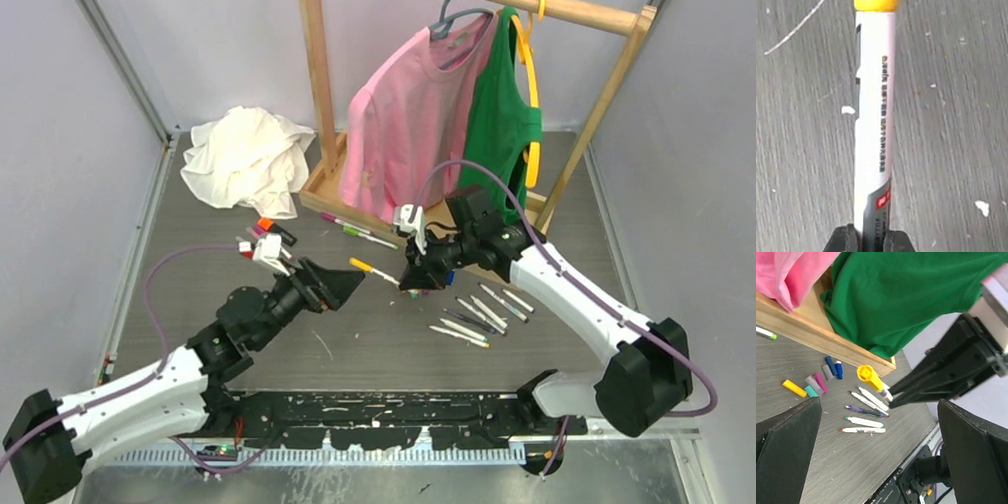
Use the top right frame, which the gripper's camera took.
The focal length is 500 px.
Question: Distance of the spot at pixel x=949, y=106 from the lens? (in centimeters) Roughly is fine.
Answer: About 32 centimeters.

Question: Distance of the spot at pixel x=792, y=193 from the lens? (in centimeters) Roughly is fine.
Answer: Somewhere near 32 centimeters.

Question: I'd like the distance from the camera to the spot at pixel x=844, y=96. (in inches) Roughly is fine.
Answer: About 13 inches.

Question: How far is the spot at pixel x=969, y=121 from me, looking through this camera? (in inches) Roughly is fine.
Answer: Around 12 inches.

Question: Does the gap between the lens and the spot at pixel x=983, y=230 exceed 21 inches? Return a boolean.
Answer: false

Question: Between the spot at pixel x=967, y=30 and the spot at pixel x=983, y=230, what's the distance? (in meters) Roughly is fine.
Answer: Somewhere around 0.13 meters.

